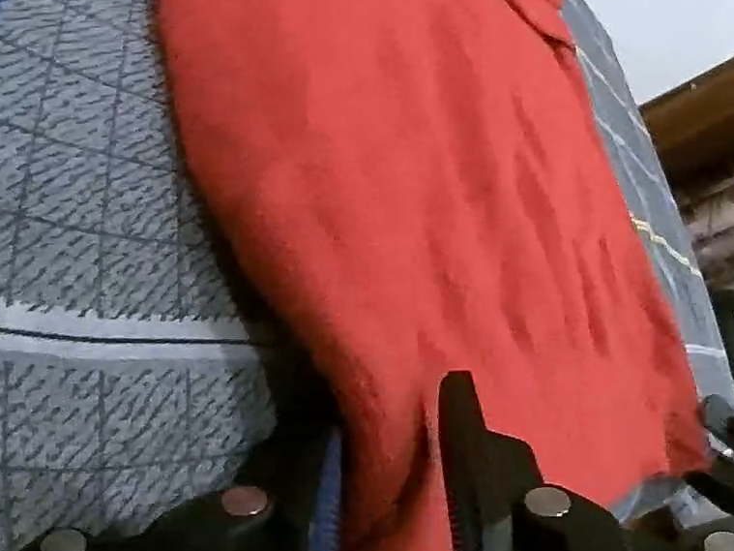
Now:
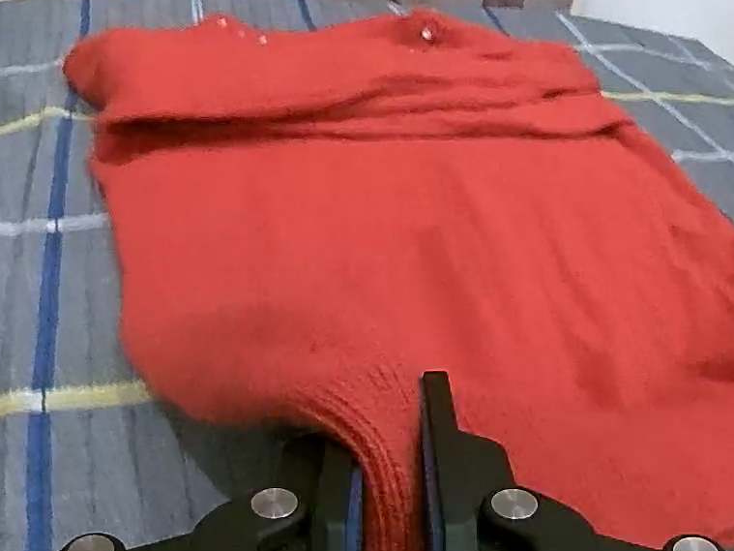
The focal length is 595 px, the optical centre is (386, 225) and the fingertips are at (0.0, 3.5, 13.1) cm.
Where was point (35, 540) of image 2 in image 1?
out of view
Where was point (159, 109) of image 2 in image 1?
out of view
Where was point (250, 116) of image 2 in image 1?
out of view
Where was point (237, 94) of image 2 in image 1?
out of view
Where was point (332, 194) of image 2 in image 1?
out of view
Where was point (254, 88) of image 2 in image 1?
out of view
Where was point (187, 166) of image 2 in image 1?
out of view
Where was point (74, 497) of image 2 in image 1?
[39, 3]
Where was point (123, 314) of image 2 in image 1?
out of view
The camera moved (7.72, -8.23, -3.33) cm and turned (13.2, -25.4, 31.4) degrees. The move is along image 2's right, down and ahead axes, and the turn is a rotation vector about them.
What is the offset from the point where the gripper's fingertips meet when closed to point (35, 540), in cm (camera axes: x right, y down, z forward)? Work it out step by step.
In image 1: out of view, so can't triangulate
Estimated depth ~ 15.0 cm
Right of the camera ~ -11.5 cm
Down from the camera ~ 10.3 cm
Offset = (right, down, depth) - fingertips = (-11.5, 10.3, 15.0) - (0.0, 3.5, 13.1) = (-11.5, 6.8, 1.9) cm
Is that point where the fingertips would close? no
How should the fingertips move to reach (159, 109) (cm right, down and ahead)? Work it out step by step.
In image 1: out of view, so can't triangulate
Estimated depth ~ 30.4 cm
Right of the camera ~ -12.4 cm
Down from the camera ~ -6.3 cm
Offset = (right, down, depth) - fingertips = (-12.4, -6.3, 30.4) - (0.0, 3.5, 13.1) = (-12.4, -9.8, 17.3) cm
Is that point where the fingertips would close? no
